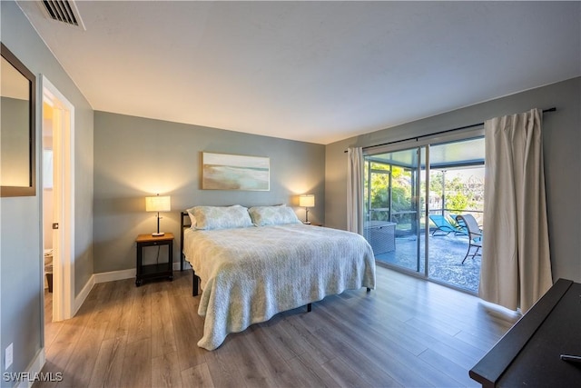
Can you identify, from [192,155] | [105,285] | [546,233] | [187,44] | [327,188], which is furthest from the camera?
[327,188]

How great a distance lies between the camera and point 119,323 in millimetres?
2186

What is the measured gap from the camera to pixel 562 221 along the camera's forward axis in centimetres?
222

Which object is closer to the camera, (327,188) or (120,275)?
(120,275)

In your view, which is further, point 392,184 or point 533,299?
point 392,184

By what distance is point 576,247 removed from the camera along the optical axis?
215cm

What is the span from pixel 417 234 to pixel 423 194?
647mm

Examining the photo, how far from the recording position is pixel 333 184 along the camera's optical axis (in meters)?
5.00

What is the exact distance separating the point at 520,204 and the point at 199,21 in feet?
11.2

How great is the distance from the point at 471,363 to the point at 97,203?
4459 millimetres

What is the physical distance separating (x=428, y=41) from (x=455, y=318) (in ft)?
8.53

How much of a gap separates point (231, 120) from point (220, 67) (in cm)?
151

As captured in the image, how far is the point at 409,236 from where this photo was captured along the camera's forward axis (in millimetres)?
3709

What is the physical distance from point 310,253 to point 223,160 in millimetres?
2434

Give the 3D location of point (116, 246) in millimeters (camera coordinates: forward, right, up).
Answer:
(3256, -2508, -760)

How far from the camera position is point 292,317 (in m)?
2.35

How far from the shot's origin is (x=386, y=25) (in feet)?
5.00

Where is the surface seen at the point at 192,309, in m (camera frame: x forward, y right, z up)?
(2.47, -1.07, -1.26)

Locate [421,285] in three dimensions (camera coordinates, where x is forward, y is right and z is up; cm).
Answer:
(317, 184, -129)

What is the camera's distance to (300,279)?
231 centimetres

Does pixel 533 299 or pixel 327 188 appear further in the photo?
pixel 327 188

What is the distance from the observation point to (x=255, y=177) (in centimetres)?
427

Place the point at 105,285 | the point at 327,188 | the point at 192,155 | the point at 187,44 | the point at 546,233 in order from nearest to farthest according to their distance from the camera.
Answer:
1. the point at 187,44
2. the point at 546,233
3. the point at 105,285
4. the point at 192,155
5. the point at 327,188
